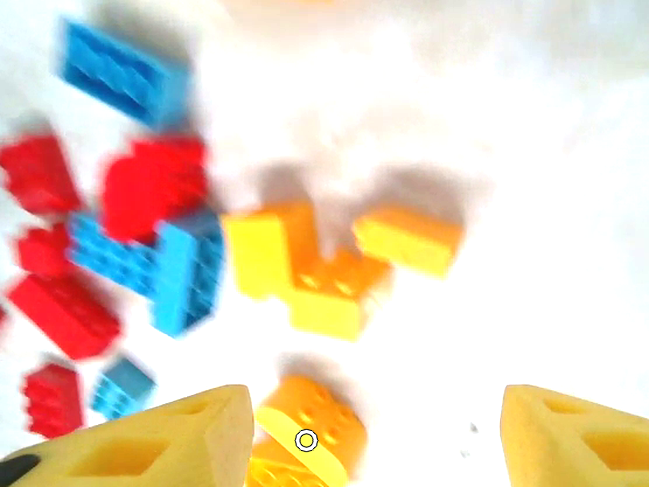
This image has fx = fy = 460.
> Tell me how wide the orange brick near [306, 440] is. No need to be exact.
Around 37 mm
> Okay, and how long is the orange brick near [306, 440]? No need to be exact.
Around 56 mm
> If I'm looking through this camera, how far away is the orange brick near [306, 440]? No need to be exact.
Around 232 mm
